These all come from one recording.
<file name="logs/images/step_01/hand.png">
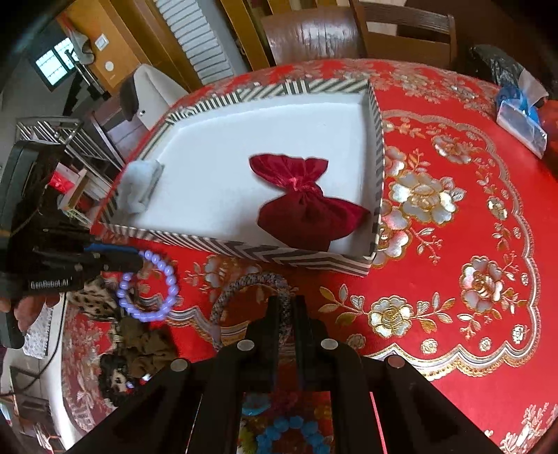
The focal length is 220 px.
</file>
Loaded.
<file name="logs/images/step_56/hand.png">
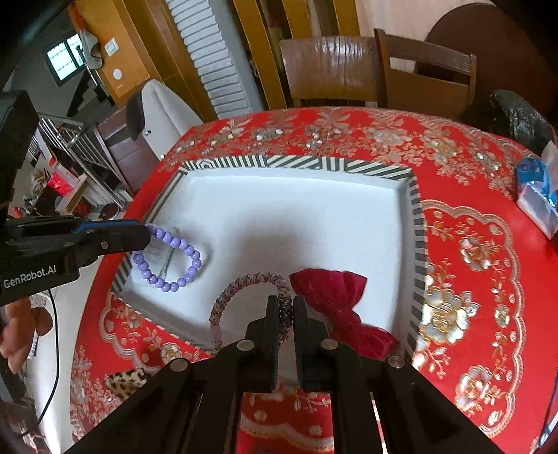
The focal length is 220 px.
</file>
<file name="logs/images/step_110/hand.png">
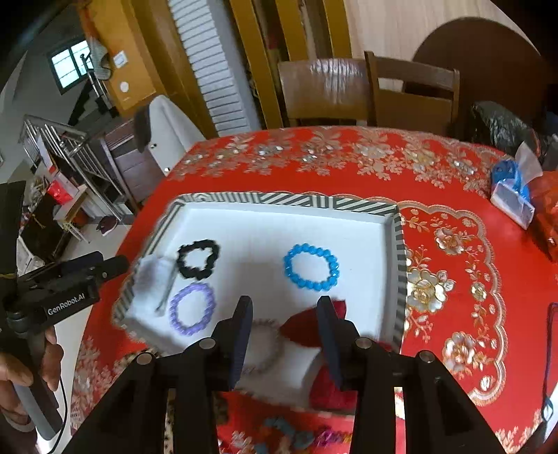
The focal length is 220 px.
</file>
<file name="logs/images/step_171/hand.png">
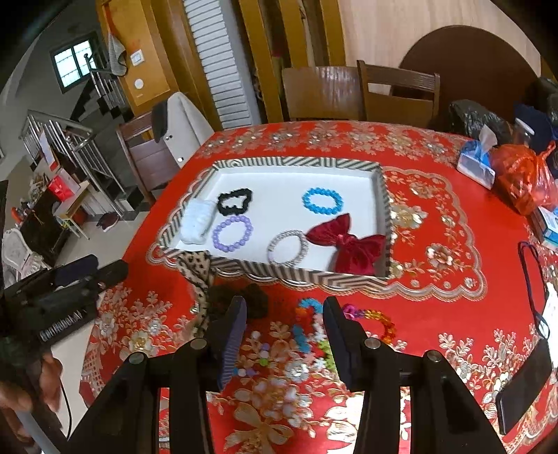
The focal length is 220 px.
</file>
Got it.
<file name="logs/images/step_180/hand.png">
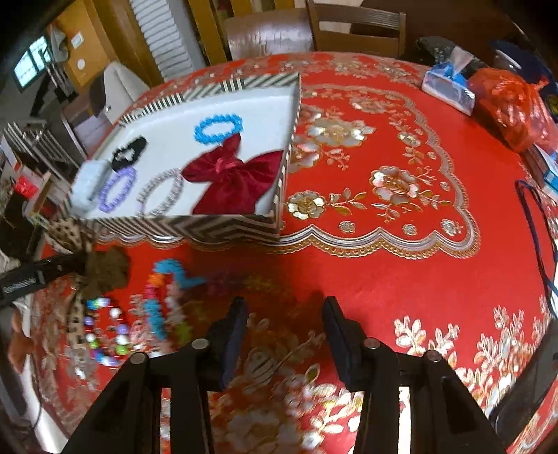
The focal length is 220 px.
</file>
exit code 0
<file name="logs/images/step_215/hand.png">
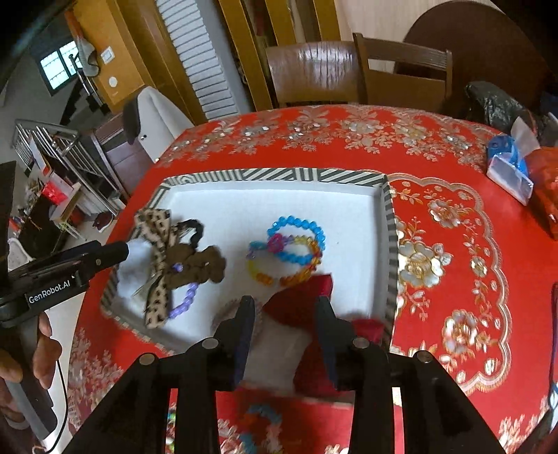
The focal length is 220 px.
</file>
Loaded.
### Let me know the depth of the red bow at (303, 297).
about 18.0 centimeters

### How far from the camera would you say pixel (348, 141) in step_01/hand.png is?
about 18.9 centimeters

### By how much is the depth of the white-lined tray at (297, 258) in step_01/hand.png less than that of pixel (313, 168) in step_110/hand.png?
22.3 centimeters

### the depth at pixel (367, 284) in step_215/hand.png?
about 19.0 centimeters

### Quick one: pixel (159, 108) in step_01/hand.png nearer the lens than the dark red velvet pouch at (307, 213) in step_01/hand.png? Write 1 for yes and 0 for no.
0

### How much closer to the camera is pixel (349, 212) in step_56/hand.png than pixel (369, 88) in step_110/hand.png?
35.8 centimeters

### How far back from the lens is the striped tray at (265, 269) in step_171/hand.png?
about 25.4 centimeters

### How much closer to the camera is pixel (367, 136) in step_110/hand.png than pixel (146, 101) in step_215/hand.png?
13.7 centimeters

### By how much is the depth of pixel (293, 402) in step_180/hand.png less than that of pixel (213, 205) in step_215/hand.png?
18.1 centimeters

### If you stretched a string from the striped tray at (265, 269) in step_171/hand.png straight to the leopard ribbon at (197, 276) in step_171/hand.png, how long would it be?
about 8.3 centimeters

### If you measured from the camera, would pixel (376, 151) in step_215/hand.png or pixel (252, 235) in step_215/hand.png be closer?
pixel (252, 235) in step_215/hand.png

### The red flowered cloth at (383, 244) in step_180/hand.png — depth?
about 14.3 centimeters

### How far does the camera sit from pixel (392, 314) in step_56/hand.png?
about 16.5 centimeters

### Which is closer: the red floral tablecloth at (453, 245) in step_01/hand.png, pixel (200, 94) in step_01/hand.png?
the red floral tablecloth at (453, 245) in step_01/hand.png

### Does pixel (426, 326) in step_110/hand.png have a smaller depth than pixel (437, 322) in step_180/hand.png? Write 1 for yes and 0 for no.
0

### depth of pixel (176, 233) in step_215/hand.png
about 25.5 centimeters

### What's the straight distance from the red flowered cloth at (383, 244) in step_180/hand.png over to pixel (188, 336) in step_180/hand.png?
about 15.2 centimeters

